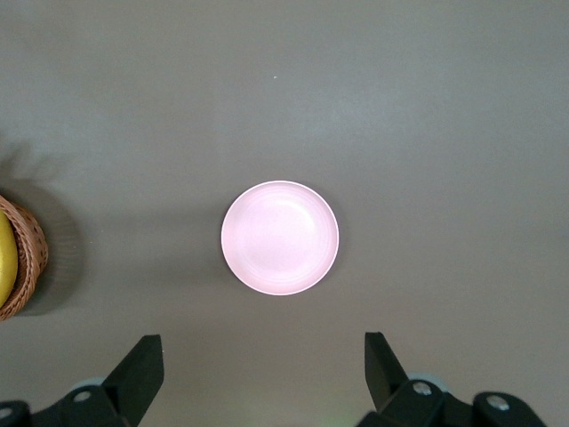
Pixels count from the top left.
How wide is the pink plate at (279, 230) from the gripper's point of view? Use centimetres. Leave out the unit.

19.6

